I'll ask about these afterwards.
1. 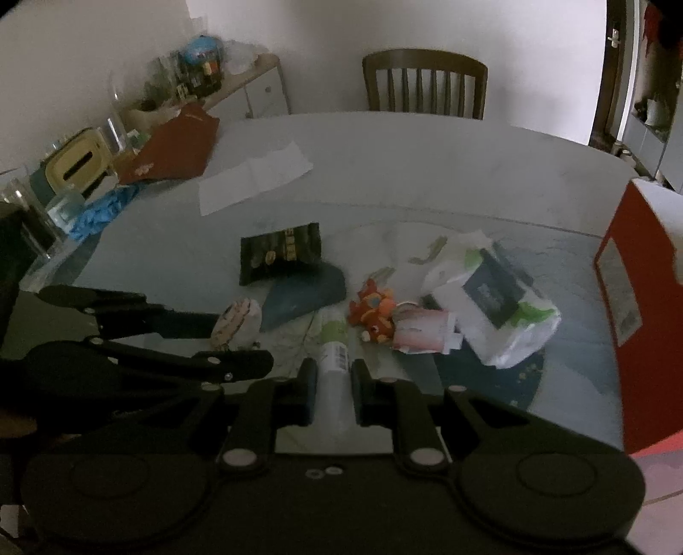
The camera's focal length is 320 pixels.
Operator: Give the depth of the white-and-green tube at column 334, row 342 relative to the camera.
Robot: 153 mm
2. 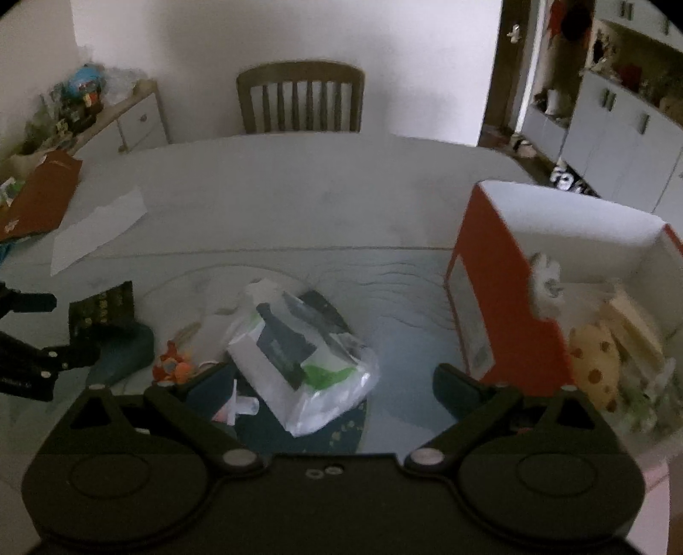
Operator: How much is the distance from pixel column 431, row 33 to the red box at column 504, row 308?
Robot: 1131 mm
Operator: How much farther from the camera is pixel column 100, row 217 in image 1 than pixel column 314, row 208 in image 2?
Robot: 80 mm
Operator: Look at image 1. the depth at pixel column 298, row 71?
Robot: 1034 mm
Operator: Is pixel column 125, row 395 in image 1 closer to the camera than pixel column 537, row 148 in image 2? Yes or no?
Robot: yes
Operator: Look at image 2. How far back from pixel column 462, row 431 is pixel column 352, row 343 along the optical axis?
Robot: 147 mm
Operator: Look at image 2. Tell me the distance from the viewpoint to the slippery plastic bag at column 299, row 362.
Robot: 186 mm
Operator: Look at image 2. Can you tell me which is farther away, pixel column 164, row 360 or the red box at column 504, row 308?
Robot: pixel column 164, row 360
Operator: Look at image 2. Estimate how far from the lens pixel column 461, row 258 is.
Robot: 236 mm
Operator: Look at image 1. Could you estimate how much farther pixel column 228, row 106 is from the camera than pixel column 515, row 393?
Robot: 588 mm
